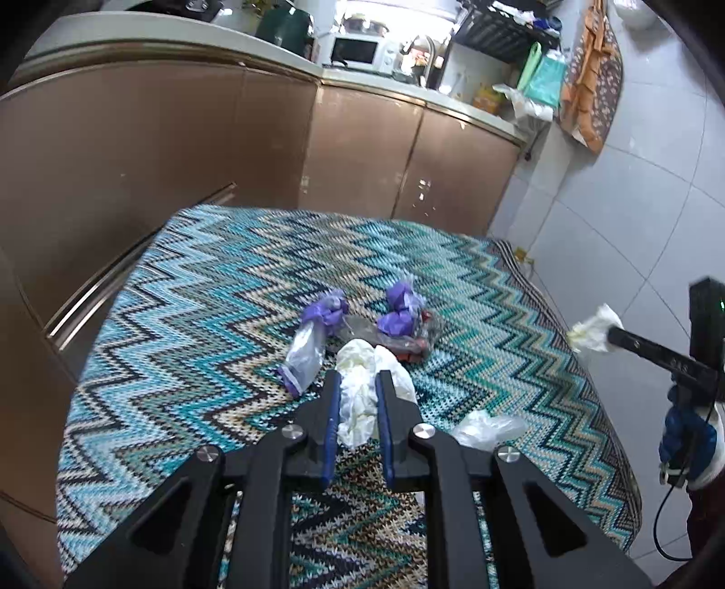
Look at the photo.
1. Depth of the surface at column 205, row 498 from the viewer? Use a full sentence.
Looking through the camera, the surface at column 205, row 498 is about 4.9 cm away.
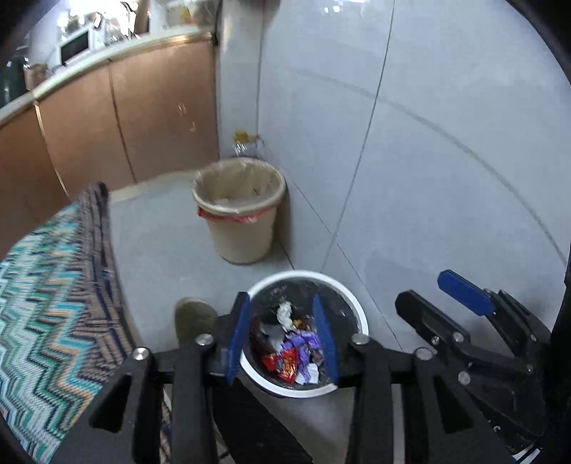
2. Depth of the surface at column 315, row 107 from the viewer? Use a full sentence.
Looking through the camera, the surface at column 315, row 107 is about 39.1 cm away.
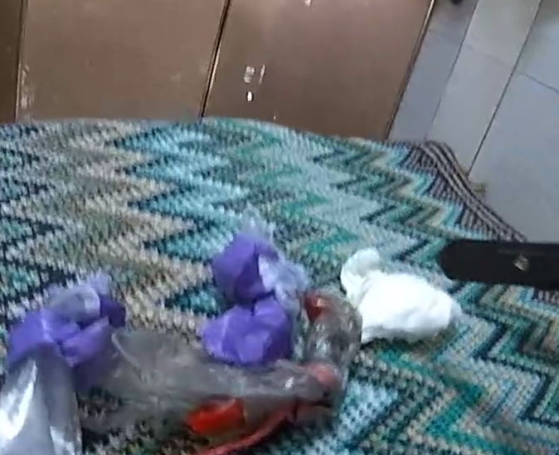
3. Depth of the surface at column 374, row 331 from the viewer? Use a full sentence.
Looking through the camera, the surface at column 374, row 331 is about 22.6 cm away.
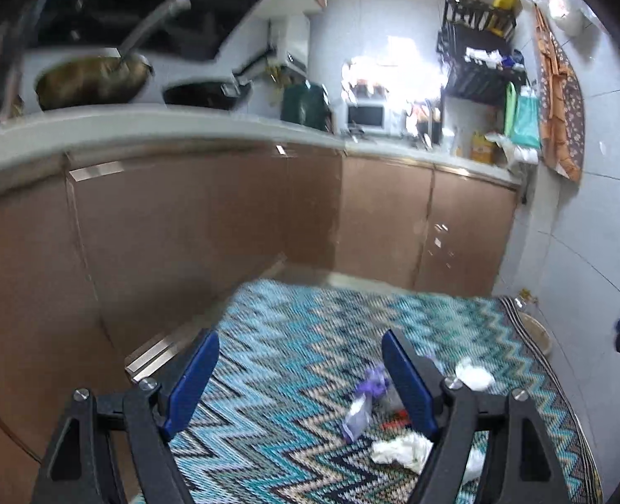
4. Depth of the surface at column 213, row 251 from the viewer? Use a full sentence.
Looking through the camera, the surface at column 213, row 251 is about 49.4 cm away.
